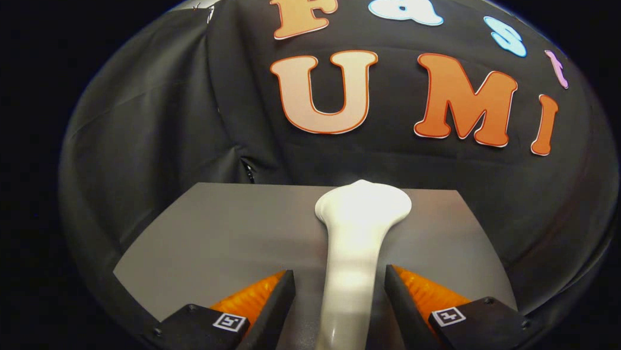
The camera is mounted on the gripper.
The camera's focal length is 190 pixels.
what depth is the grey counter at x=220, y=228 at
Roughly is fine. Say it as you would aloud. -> Twenty-four centimetres.
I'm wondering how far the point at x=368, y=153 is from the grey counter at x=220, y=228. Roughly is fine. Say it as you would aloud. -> Fifty centimetres.
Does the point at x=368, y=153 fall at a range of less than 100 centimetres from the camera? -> Yes.
